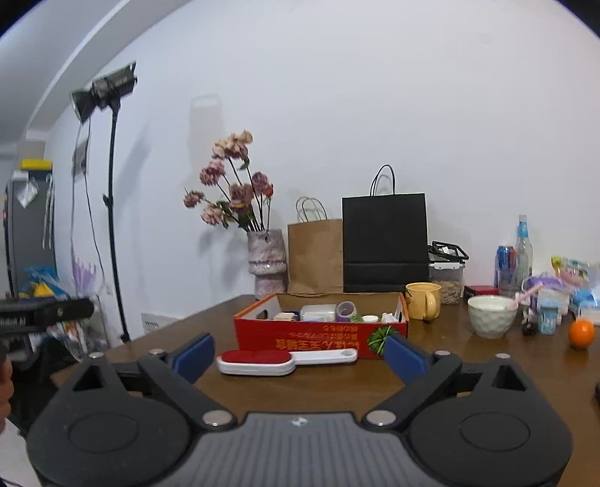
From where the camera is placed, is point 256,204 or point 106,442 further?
point 256,204

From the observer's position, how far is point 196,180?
1.134 meters

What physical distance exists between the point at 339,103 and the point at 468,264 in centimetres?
70.3

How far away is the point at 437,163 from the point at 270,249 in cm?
62.1

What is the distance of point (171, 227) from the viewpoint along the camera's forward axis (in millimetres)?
1231

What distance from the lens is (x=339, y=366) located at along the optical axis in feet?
1.488

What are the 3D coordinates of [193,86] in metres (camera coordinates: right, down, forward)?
(-0.529, -0.903, 1.076)

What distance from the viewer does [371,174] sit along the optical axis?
860mm

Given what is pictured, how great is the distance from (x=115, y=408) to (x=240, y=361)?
405 mm

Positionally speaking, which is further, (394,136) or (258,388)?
(394,136)

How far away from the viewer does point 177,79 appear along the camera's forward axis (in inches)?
43.65

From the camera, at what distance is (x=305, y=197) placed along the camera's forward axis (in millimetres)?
961

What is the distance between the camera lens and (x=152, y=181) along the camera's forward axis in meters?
1.247

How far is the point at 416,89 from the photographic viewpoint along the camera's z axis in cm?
74.4

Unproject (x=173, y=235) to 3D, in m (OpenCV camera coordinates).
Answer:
(-0.609, -0.165, 1.234)

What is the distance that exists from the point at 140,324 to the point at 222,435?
1717 millimetres

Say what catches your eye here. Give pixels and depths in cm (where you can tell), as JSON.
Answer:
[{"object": "purple tape roll", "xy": [345, 309], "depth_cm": 66.1}, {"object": "red box", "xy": [319, 337], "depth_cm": 48.5}, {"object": "lint brush", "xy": [277, 362], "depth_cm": 42.9}, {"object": "white lid", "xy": [369, 318]}, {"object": "clear case", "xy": [318, 311]}, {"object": "yellow mug", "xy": [423, 301], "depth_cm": 62.9}]

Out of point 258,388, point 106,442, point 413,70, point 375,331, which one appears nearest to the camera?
point 106,442
